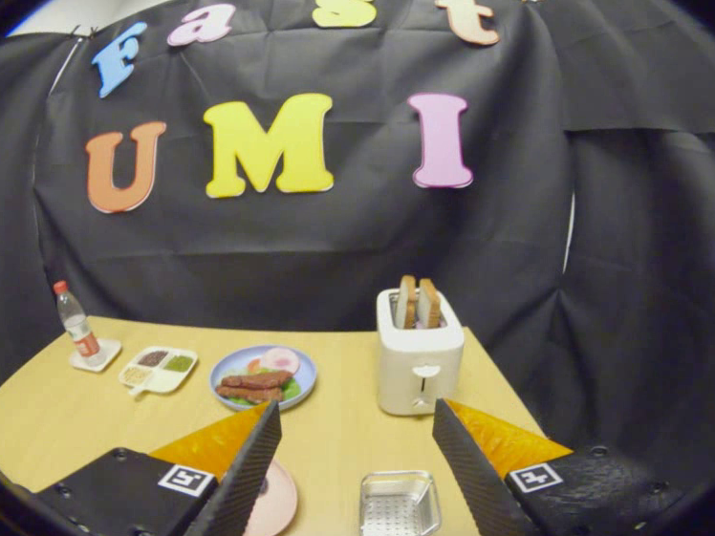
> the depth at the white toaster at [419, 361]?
15.3 inches
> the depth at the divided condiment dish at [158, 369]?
19.3 inches
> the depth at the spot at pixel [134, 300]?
30.4 inches
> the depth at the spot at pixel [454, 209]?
31.7 inches
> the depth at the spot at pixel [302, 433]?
15.6 inches
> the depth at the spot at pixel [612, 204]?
22.8 inches
